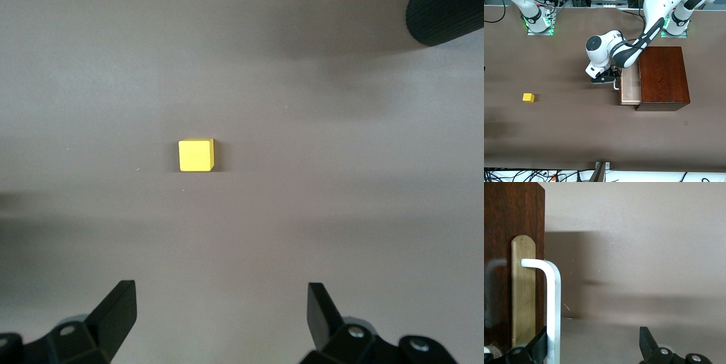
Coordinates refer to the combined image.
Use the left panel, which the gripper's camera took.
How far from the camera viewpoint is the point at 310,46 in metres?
0.476

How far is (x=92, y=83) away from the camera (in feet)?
1.641

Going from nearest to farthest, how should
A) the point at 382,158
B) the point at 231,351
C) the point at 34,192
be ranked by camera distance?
the point at 382,158 → the point at 34,192 → the point at 231,351

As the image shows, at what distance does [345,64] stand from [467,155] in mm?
269

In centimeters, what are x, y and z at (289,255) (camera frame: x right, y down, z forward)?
(8.8, 13.9, 55.9)

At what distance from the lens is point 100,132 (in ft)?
1.700

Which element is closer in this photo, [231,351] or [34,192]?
[34,192]

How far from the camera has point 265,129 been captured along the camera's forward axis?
508mm

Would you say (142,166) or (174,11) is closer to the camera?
(174,11)

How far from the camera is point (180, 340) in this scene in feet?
2.004

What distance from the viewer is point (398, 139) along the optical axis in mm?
504

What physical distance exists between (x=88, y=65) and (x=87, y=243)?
0.326 m

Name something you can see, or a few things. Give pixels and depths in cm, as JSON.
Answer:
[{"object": "block", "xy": [195, 154], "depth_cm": 47.2}]

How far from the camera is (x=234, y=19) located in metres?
0.471

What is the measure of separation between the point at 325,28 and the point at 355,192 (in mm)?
282

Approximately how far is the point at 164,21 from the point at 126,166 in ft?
0.831

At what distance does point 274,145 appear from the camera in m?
0.514

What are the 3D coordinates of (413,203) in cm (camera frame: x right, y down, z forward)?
(30.9, 3.7, 52.8)
